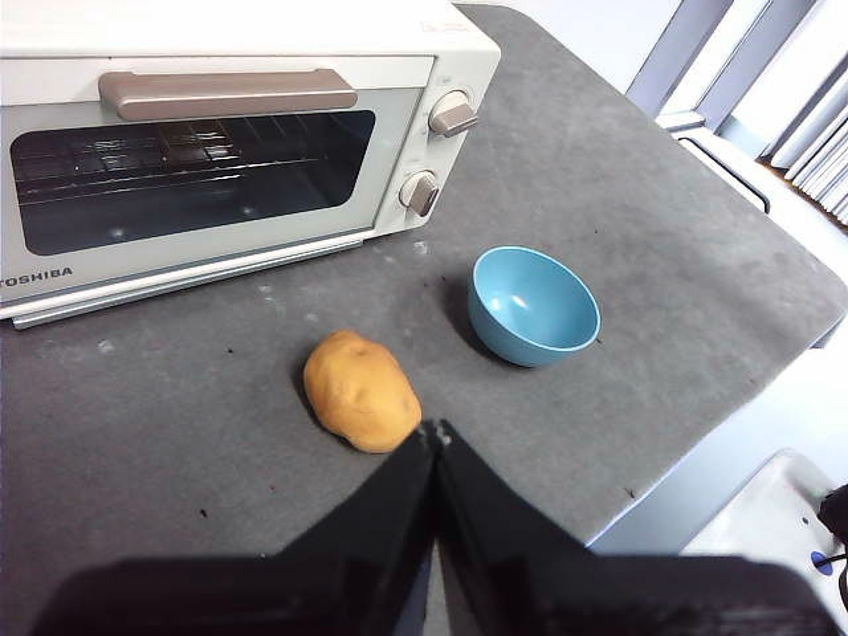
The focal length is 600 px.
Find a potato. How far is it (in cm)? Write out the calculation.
Location: (361, 390)
Opposite edges: (324, 428), (394, 358)
Apparent size = √((394 − 324)² + (428 − 358)²) = 99 px
Actual size ≈ 6.8 cm
Distance = focal length × actual size / apparent size = 600 × 6.8 / 99 = 41.2 cm
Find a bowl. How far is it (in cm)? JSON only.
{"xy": [534, 305], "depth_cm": 57.0}
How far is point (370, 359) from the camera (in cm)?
42.2
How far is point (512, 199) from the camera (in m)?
0.71
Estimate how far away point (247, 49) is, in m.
0.33
